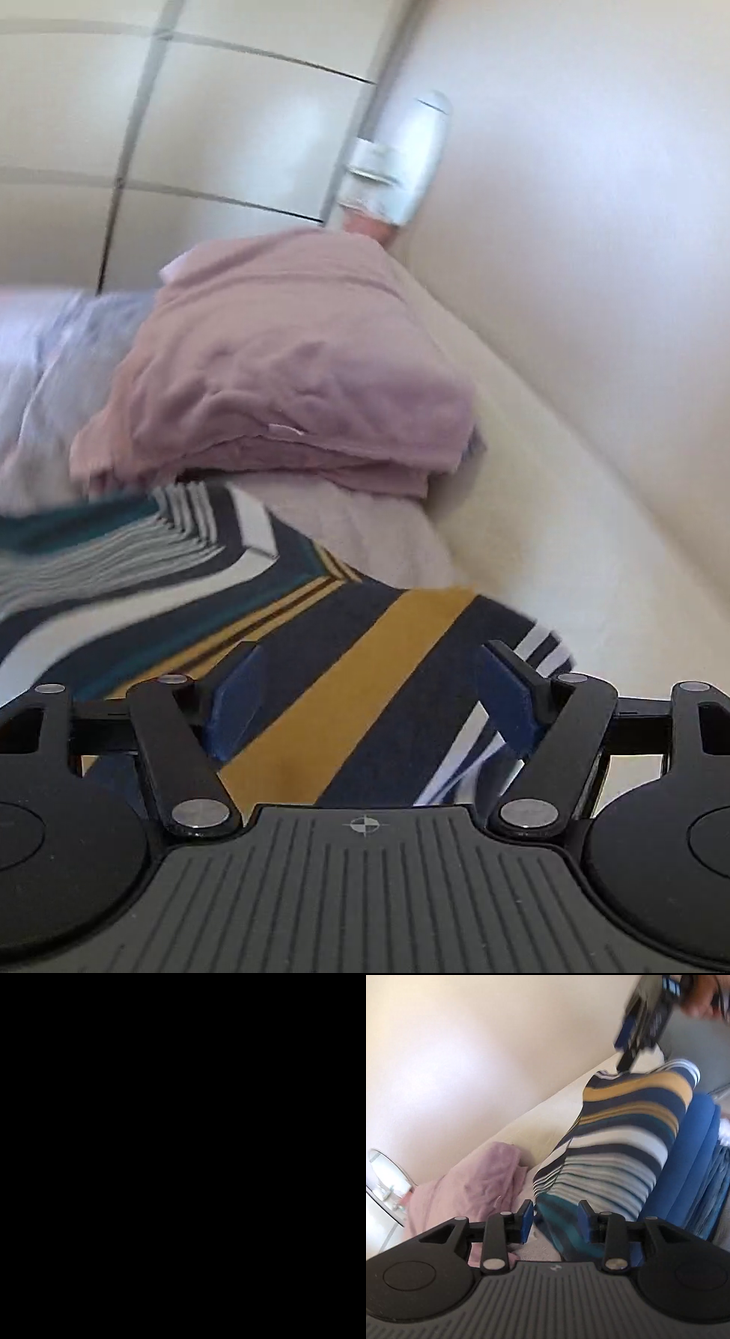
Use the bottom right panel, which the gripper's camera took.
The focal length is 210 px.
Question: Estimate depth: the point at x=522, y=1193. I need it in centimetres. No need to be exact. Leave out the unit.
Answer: 63

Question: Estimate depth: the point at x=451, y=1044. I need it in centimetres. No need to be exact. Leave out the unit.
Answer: 76

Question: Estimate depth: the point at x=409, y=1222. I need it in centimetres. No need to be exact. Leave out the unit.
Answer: 76

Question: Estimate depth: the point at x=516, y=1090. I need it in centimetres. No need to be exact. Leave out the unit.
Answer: 87

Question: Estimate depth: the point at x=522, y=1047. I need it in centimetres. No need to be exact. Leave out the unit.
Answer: 76

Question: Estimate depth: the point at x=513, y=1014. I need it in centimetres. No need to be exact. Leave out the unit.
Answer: 68

